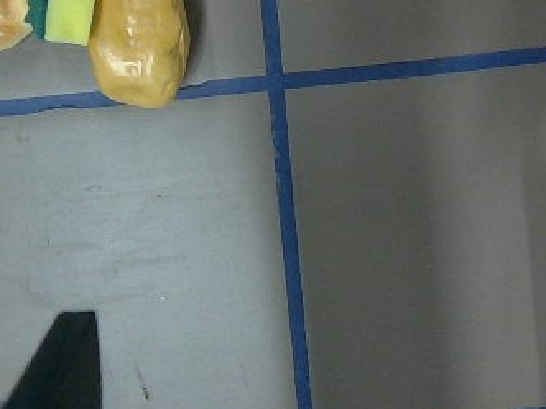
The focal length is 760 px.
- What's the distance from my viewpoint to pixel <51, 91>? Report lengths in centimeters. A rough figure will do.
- 46 cm
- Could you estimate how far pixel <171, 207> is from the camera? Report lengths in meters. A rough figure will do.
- 0.47 m
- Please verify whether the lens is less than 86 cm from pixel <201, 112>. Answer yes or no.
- Yes
